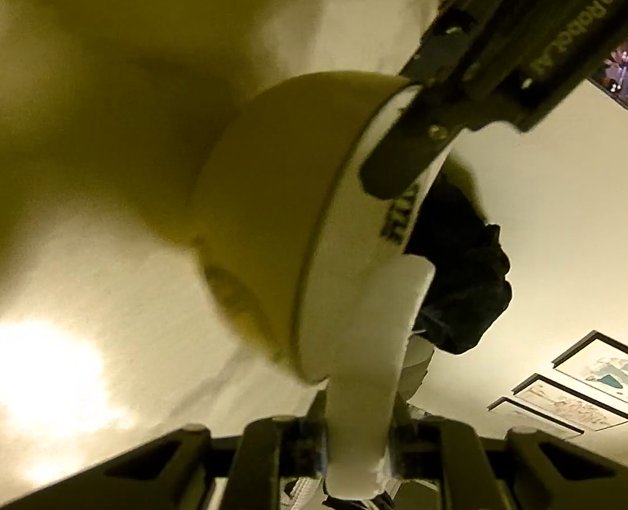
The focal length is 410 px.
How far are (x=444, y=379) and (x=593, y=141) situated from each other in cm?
266.6

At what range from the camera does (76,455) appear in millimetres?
144

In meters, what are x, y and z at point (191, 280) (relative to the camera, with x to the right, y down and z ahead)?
(-0.057, 0.011, 0.187)

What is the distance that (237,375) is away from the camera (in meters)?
0.267

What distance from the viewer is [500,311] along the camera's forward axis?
118.9 centimetres

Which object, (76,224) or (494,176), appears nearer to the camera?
(76,224)

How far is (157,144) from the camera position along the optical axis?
0.451 feet

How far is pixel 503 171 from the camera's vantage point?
116.9 centimetres

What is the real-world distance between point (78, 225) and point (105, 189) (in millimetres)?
15

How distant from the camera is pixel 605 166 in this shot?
0.890 m

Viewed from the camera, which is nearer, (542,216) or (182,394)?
(182,394)

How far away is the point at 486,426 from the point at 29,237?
14.162 feet

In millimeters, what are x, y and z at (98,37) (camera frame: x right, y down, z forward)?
(-64, -64, 98)

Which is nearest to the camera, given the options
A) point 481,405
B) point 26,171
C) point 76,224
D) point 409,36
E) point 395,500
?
point 26,171

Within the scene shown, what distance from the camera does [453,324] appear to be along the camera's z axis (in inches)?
44.90

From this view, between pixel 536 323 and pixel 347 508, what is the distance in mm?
2875

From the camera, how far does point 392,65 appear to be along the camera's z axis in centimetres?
29.1
